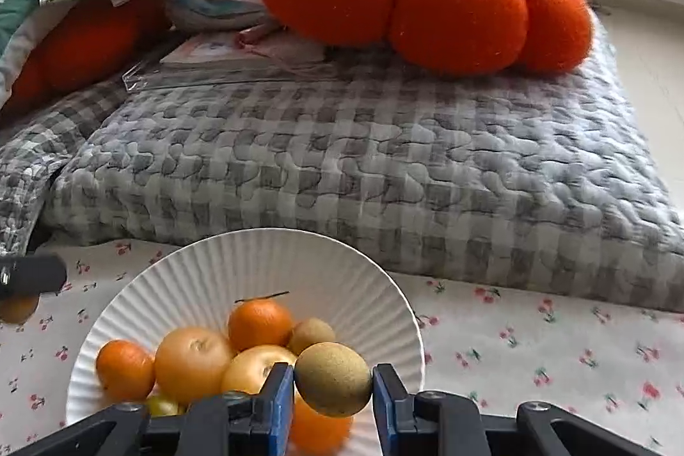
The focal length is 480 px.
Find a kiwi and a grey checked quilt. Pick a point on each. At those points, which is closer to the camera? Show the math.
Kiwi: pixel (330, 374), depth ≈ 13.4 cm
Grey checked quilt: pixel (504, 181), depth ≈ 30.0 cm
Compare the depths: 13.4 < 30.0
Closer: kiwi
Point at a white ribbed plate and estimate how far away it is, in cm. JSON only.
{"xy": [192, 288], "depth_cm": 31.2}
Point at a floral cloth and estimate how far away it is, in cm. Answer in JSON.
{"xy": [487, 351], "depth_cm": 27.8}
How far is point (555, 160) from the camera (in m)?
0.30
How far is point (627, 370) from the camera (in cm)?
25.2
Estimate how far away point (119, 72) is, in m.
0.55
